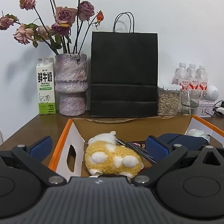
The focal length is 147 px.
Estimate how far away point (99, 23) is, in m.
0.399
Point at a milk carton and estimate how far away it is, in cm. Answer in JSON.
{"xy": [45, 91], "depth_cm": 57.1}
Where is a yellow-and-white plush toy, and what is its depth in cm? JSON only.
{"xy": [112, 155], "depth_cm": 22.8}
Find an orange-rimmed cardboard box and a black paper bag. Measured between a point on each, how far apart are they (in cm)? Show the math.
Orange-rimmed cardboard box: at (61, 146), depth: about 21.7 cm
Black paper bag: at (124, 75), depth: about 53.2 cm
Offset across the image: about 22.4 cm
Depth offset = 53.2 - 21.7 = 31.5 cm
Straight-line distance = sqrt(offset across the image^2 + depth offset^2) = sqrt(22.4^2 + 31.5^2) = 38.7 cm
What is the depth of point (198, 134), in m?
0.261
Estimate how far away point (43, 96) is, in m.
0.573
